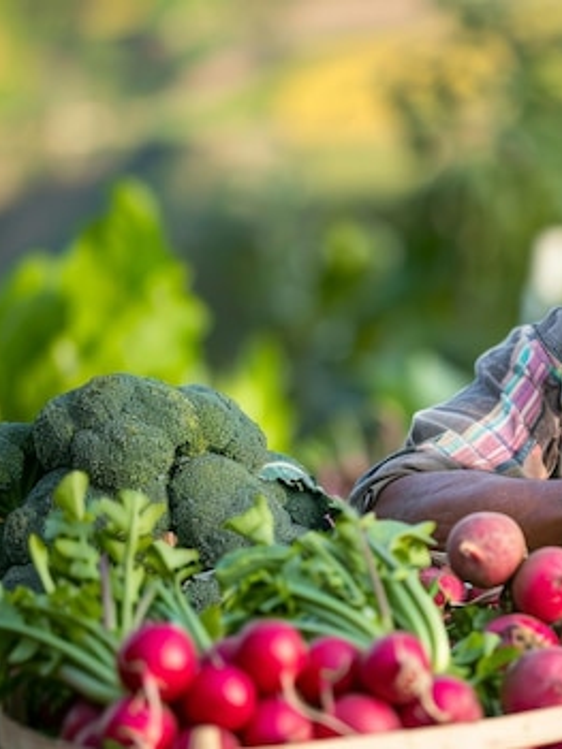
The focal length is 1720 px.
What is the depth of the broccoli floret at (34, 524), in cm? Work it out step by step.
Edge pixels: (52, 470), (10, 568)
Physical size ≈ 15.6 cm
Size in pixels = √((52 - 10)² + (568 - 470)²) = 107 px
Depth = focal length · physical size / size in pixels = 1720 · 15.6 / 107 = 250.8 cm
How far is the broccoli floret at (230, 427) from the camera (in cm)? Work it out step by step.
Edge pixels: (179, 386), (261, 466)
Physical size ≈ 18.0 cm
Size in pixels = √((261 - 179)² + (466 - 386)²) = 115 px
Depth = focal length · physical size / size in pixels = 1720 · 18.0 / 115 = 269.2 cm
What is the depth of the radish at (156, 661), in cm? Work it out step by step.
Edge pixels: (118, 661), (199, 661)
Physical size ≈ 9.0 cm
Size in pixels = 199 - 118 = 81 px
Depth = focal length · physical size / size in pixels = 1720 · 9.0 / 81 = 191.1 cm
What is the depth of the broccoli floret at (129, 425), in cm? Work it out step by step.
Edge pixels: (32, 437), (203, 437)
Physical size ≈ 25.8 cm
Size in pixels = 203 - 32 = 171 px
Depth = focal length · physical size / size in pixels = 1720 · 25.8 / 171 = 259.5 cm
